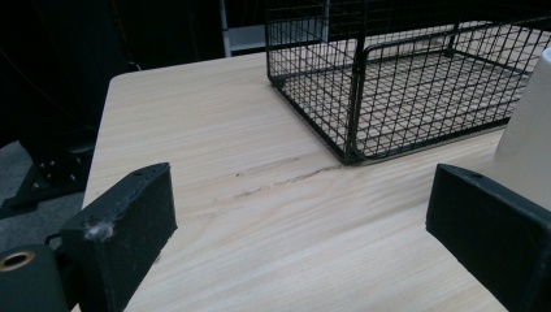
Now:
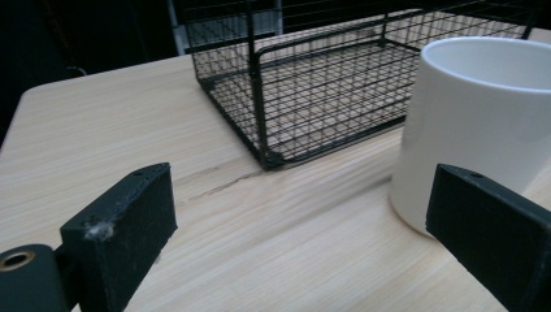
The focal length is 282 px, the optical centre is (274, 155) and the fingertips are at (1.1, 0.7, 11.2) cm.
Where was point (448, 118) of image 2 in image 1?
out of view
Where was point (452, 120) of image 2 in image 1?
out of view
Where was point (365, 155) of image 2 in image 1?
[445, 159]
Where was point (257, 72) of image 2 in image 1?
[363, 68]
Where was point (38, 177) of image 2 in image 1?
[131, 153]
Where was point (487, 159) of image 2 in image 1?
out of view
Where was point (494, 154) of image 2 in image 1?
out of view
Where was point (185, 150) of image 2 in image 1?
[264, 139]
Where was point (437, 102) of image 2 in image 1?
out of view
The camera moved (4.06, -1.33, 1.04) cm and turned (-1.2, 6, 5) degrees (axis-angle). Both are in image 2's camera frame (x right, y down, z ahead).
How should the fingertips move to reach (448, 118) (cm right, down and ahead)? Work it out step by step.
In image 1: out of view, so can't triangulate
Depth ~ 12.6 cm
Right of the camera = (x - centre x) * depth / focal length = (448 - 274) * 12.6 / 282 = 7.8 cm
Down from the camera = (y - centre y) * depth / focal length = (118 - 155) * 12.6 / 282 = -1.7 cm
Offset = (right, down, depth) - fingertips = (7.8, -1.7, 12.6) - (1.1, 0.7, 11.2) = (6.7, -2.4, 1.4) cm
Between the fingers? no
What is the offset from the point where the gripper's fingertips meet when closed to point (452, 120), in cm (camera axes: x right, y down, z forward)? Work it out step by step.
In image 1: out of view, so can't triangulate
Depth ~ 12.5 cm
Right of the camera = (x - centre x) * depth / focal length = (452 - 274) * 12.5 / 282 = 7.9 cm
Down from the camera = (y - centre y) * depth / focal length = (120 - 155) * 12.5 / 282 = -1.6 cm
Offset = (right, down, depth) - fingertips = (7.9, -1.6, 12.5) - (1.1, 0.7, 11.2) = (6.8, -2.3, 1.3) cm
Between the fingers? no
